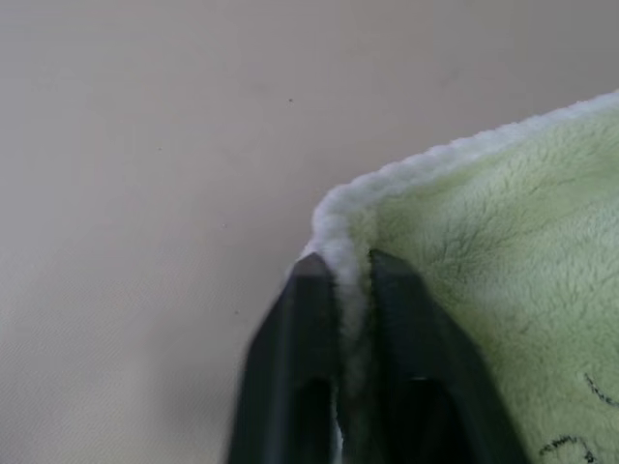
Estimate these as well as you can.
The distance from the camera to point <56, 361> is 4 inches.
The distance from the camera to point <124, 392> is 4 inches.
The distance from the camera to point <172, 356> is 4 inches.
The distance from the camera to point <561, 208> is 4 inches.
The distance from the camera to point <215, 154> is 6 inches.
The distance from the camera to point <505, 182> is 4 inches.
